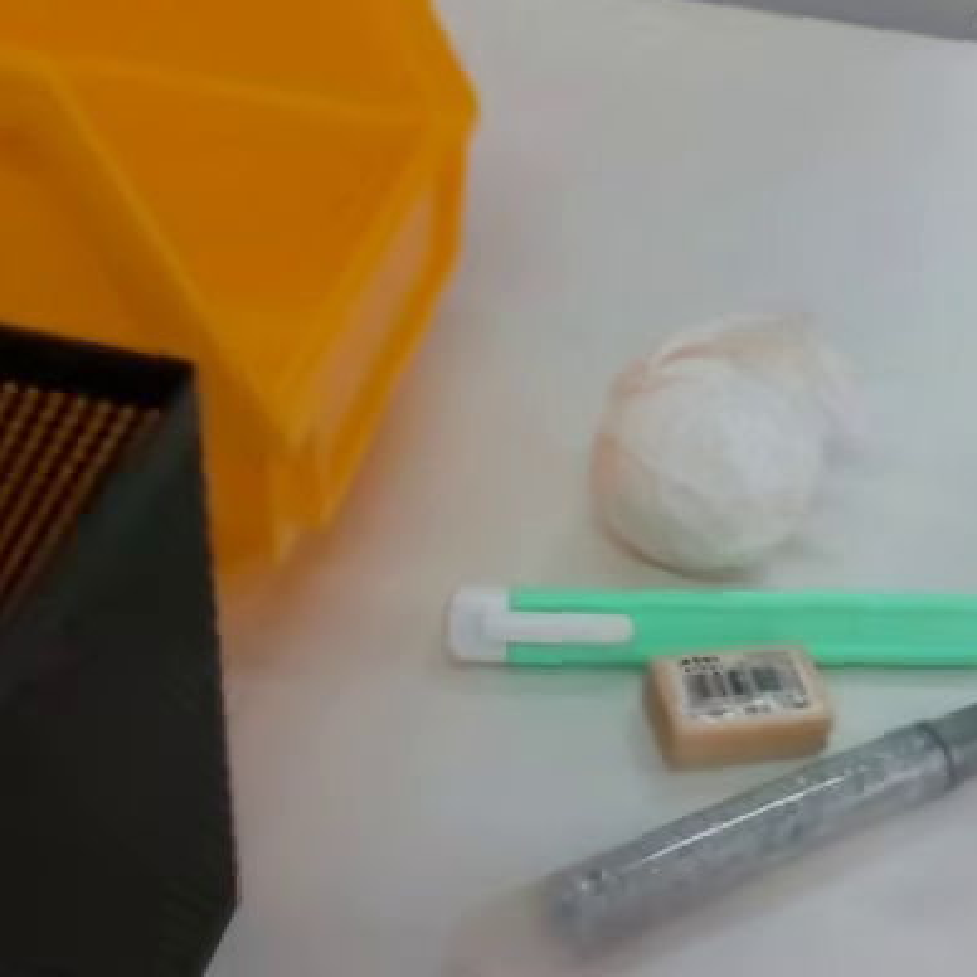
After rotating the image 180 degrees, would the eraser be shown higher than the paper ball?
yes
Say someone nudges the eraser straight away from the middle of the picture. Would it slide left or right?
right
Which is nearer to bumping into the bottom border of the picture: the glue or the paper ball?
the glue
